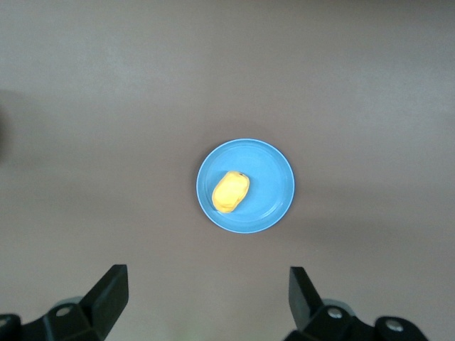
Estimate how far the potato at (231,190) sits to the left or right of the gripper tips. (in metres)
0.018 metres right
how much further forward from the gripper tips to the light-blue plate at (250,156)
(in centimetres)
approx. 40.9 centimetres
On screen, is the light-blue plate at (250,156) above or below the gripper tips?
above
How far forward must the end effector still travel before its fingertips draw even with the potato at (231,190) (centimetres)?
approx. 36.6 centimetres
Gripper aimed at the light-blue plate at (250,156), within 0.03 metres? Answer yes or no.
no
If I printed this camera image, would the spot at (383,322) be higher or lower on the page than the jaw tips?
lower
